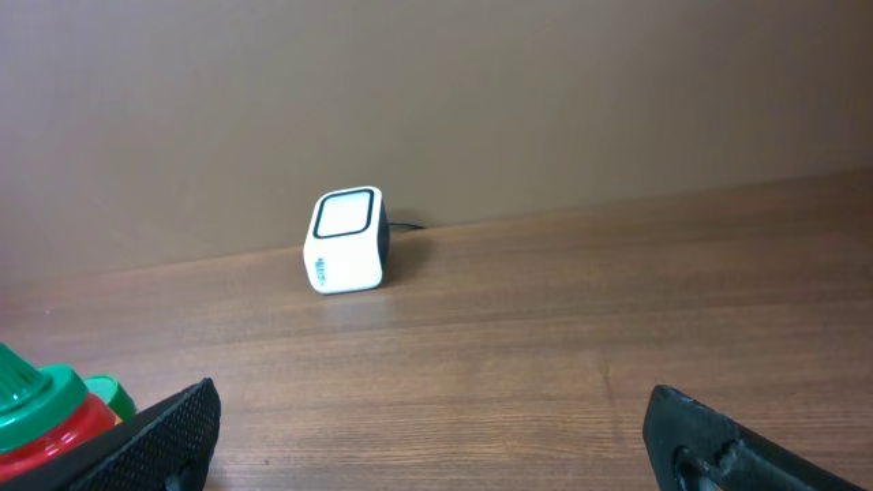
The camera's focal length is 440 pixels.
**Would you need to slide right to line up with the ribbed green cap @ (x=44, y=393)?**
No.

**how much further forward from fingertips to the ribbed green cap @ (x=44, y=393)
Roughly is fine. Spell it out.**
One hundred twenty-two millimetres.

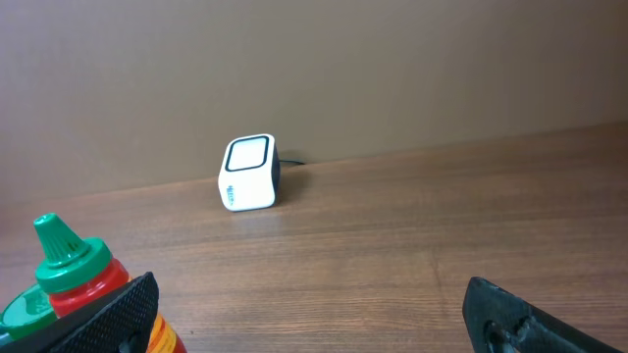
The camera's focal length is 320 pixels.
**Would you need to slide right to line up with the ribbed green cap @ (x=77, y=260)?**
No.

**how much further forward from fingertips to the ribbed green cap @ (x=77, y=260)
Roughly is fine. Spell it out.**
Seventy-seven millimetres.

